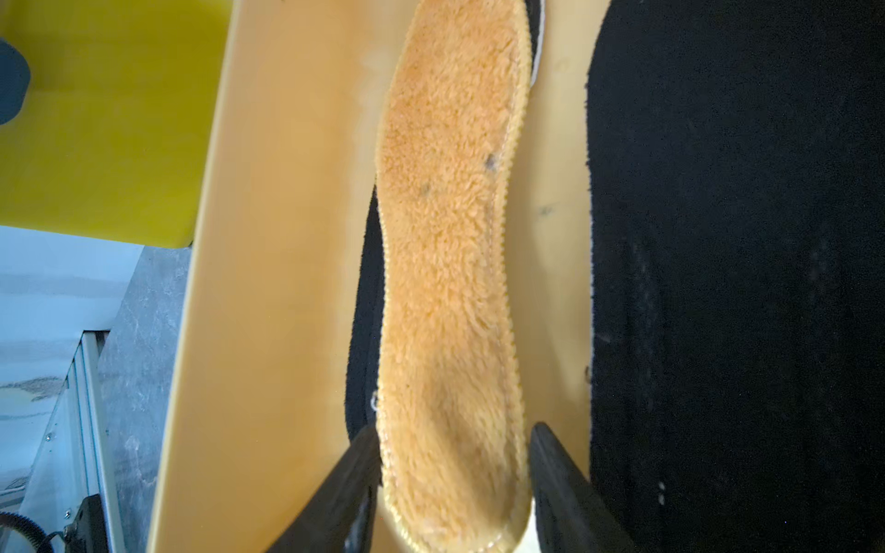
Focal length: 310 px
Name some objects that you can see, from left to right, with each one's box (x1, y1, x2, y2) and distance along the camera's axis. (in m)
yellow plastic bin: [148, 0, 607, 553], 0.128 m
black insole: [587, 0, 885, 551], 0.086 m

